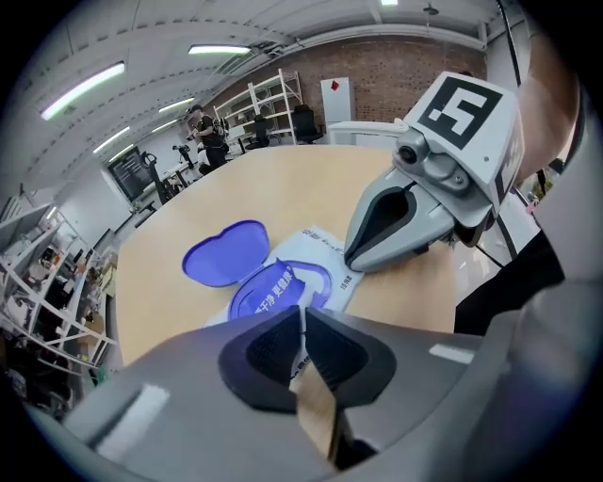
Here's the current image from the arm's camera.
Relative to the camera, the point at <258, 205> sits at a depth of 34.3 cm.
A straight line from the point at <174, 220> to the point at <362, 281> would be 57.2 cm long.
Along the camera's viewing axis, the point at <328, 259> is 17.1 cm out.
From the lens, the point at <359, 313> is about 14.3 cm away.
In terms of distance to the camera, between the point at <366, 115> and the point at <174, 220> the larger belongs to the point at <366, 115>.
